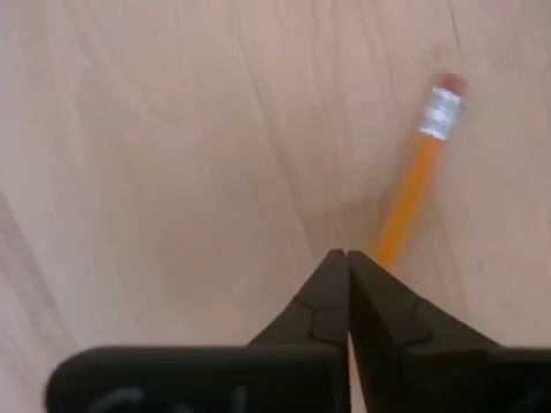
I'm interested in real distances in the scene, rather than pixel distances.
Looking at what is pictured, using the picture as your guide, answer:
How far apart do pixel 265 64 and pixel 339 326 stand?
88 mm

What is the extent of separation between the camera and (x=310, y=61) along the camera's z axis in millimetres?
118

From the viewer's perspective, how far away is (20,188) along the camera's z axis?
5.19 inches

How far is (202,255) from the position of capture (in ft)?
0.434

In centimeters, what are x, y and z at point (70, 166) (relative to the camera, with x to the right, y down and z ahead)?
(-6.8, -1.3, 12.9)

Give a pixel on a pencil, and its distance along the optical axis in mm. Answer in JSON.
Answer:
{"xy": [417, 187], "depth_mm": 123}

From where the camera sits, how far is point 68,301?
13.9cm

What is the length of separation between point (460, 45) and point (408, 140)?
0.034m

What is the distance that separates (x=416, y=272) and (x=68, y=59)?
13.5 centimetres

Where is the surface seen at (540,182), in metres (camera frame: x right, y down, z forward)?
(0.090, -0.008, 0.120)

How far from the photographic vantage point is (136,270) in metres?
0.135

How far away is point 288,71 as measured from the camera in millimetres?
119

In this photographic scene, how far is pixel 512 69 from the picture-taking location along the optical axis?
0.374 ft

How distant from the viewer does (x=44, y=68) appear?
12.4 centimetres
